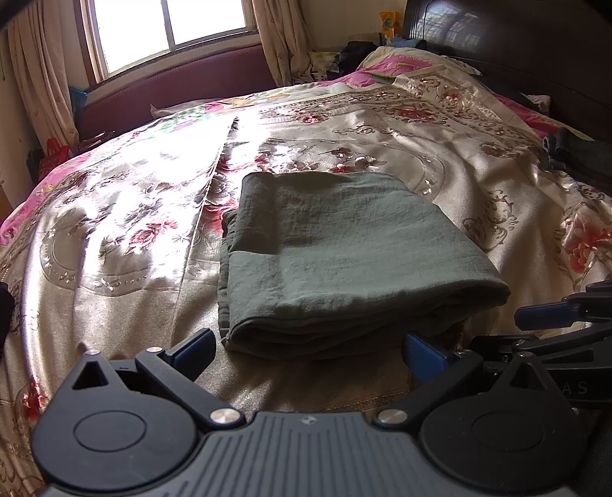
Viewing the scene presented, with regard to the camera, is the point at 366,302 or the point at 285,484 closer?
the point at 285,484

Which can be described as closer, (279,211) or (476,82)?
(279,211)

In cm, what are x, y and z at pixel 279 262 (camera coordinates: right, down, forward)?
(-2.1, -0.1, 21.8)

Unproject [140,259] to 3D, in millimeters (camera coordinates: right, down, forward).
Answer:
(-193, -5, 294)

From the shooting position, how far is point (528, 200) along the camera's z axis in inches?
11.65

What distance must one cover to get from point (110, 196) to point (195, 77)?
187.7cm

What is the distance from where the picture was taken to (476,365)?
0.08 metres

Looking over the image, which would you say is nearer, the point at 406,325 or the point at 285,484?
the point at 285,484

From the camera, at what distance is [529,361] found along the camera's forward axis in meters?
0.07

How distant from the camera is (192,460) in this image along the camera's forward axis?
4.4cm

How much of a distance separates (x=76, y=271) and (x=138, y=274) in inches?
4.85

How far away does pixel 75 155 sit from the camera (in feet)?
5.05

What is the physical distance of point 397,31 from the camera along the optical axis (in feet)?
4.08

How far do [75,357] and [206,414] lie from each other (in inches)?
9.13

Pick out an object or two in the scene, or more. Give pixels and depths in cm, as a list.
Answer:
- compact stack mid-bedspread [115,229]: 35.6 cm
- pants [344,260]: 21.1 cm

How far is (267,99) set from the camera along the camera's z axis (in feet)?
3.05

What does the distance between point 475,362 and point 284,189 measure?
0.789ft

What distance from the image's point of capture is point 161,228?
34.1cm
